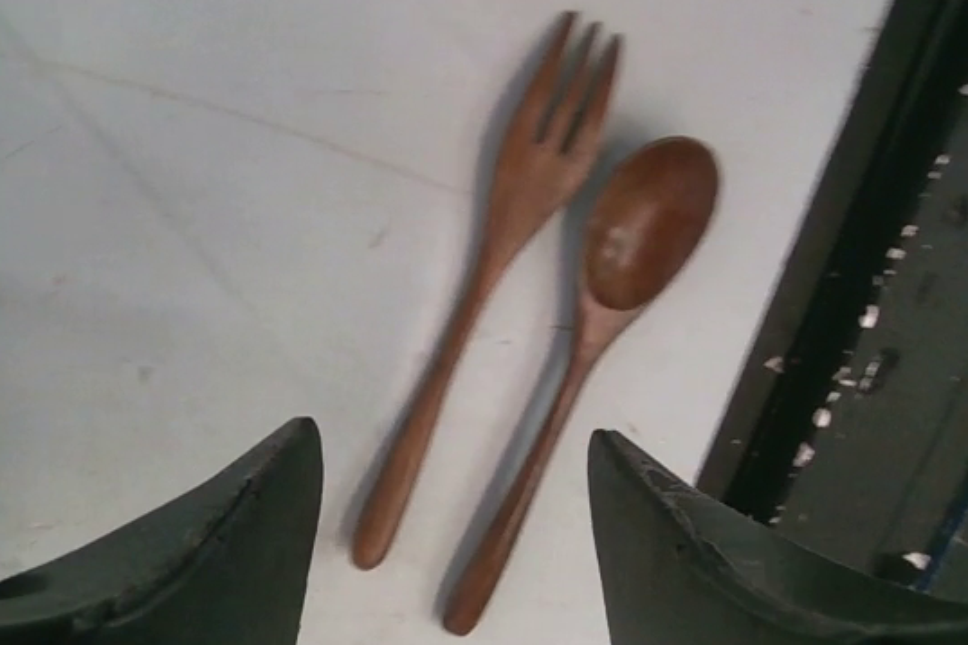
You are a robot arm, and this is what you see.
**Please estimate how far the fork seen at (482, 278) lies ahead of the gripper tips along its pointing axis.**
Estimated 6.9 cm.

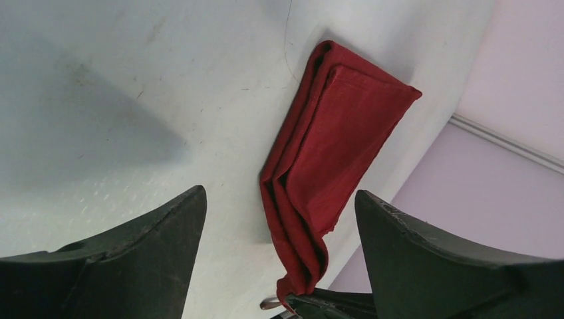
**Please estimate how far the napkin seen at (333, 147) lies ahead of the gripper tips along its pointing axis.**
Estimated 9.8 cm.

